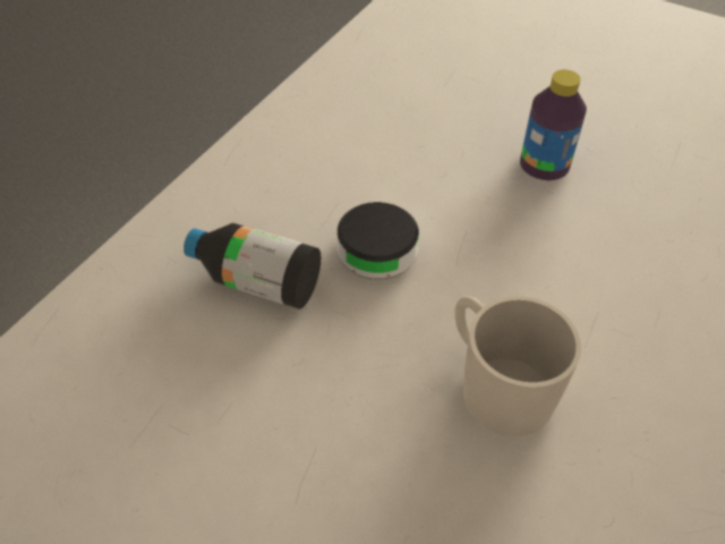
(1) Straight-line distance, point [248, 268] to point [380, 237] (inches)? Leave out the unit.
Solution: 5
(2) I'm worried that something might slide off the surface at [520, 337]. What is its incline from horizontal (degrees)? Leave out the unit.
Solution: 87
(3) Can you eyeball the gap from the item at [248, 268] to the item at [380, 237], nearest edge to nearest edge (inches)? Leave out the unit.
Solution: 1
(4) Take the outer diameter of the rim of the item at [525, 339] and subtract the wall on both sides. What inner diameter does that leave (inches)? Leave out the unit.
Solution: 3
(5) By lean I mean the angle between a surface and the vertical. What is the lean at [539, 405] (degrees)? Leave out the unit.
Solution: 3
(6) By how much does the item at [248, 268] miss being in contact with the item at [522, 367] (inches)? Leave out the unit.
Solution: 6
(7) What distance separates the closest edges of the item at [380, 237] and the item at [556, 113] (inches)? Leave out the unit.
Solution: 7
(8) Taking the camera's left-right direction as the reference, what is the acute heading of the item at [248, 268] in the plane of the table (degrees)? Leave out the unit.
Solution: 21
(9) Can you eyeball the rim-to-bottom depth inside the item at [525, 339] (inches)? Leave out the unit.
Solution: 3
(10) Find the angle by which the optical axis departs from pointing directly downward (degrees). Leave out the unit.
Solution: 41
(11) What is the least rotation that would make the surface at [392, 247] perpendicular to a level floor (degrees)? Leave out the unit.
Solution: 89
